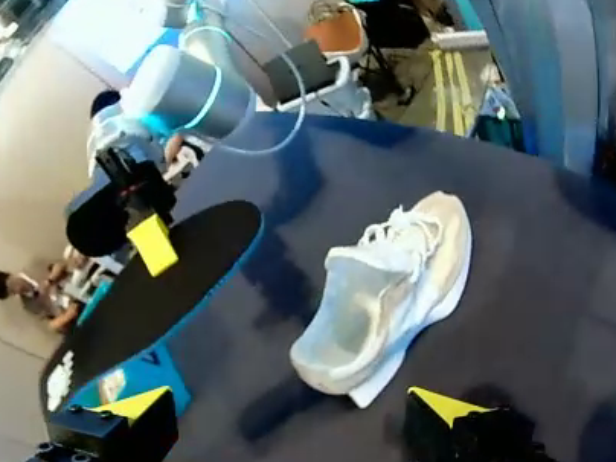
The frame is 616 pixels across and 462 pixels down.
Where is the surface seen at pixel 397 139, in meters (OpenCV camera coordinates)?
(0.167, -0.175, 0.577)

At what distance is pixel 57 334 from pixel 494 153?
9.426 feet

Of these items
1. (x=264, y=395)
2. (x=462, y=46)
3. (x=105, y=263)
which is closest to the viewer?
(x=264, y=395)

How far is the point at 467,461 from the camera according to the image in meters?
0.057

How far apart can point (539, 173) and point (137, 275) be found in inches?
19.86

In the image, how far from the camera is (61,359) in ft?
0.610

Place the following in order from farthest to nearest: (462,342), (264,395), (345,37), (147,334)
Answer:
1. (345,37)
2. (264,395)
3. (462,342)
4. (147,334)

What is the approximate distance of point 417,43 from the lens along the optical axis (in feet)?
7.250

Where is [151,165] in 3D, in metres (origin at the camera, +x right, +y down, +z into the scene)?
(-0.140, -0.063, 0.264)

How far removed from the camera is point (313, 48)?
1.398 m

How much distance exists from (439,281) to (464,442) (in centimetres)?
29.6

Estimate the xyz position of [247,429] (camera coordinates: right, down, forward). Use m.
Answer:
(-0.088, 0.292, 0.407)

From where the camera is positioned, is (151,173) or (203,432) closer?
(151,173)

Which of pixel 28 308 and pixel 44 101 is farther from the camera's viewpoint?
pixel 28 308

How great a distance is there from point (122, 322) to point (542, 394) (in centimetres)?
39.5

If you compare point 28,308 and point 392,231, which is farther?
point 28,308

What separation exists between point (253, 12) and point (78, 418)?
2.286 meters

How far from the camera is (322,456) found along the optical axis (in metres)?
0.331

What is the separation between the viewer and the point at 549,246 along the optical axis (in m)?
0.323

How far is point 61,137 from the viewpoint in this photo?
1.721m

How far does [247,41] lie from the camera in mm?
1911

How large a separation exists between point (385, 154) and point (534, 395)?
45.7cm

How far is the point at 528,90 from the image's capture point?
23.13 inches
